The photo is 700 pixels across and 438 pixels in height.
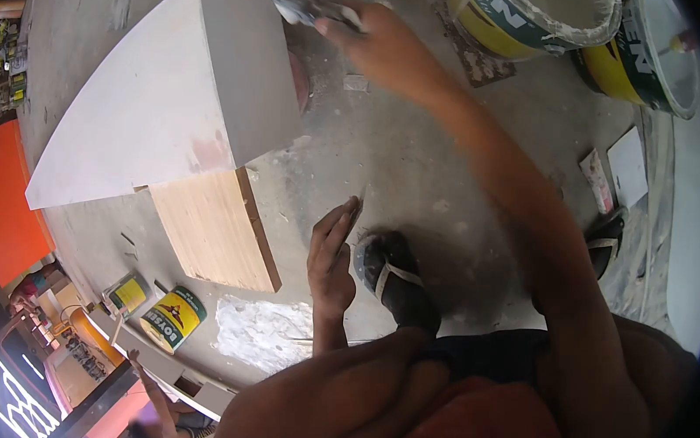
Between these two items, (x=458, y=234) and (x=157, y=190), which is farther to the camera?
(x=458, y=234)

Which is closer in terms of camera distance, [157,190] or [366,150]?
[157,190]

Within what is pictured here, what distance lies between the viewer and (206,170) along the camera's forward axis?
0.215 m

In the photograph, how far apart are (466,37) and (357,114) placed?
209 mm

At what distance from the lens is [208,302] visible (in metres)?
0.792

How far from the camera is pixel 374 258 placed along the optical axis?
0.474 m

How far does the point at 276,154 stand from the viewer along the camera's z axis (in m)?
0.462

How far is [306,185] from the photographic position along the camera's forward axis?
479 millimetres

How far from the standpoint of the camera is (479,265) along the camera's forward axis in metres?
0.458

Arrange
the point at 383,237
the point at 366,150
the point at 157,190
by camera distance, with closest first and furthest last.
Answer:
1. the point at 157,190
2. the point at 366,150
3. the point at 383,237

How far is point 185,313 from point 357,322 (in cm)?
56.3

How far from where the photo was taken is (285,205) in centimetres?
50.8

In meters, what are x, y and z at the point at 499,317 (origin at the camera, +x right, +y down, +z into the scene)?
(0.334, 0.220, 0.498)

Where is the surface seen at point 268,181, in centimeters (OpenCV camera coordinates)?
(-15.2, -7.0, 48.7)

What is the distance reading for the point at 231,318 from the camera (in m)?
0.786

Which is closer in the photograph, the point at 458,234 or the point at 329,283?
the point at 329,283

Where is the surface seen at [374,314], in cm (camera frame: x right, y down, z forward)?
(5.9, 21.4, 57.9)

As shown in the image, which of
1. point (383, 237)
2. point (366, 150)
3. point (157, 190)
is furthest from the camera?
point (383, 237)

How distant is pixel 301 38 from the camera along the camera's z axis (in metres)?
0.345

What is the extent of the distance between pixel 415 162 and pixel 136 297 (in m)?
1.187

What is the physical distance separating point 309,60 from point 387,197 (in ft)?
0.847

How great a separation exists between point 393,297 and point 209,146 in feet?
1.312

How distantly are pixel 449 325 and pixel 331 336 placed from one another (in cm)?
29.9
